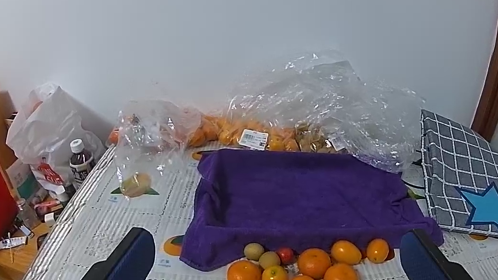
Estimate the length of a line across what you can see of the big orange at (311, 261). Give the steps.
Actual size ≈ 4.0 cm
Edges: (298, 256), (328, 268)
Size in pixels = √((328 - 298)² + (268 - 256)²) = 32 px
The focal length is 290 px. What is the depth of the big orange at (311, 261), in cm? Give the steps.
Depth = focal length · actual size / size in pixels = 290 · 4.0 / 32 = 36.2 cm
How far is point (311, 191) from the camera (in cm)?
50.8
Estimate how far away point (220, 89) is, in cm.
67.1
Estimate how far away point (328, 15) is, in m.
0.592
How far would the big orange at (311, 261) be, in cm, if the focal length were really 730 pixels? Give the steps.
Depth = focal length · actual size / size in pixels = 730 · 4.0 / 32 = 91.2 cm
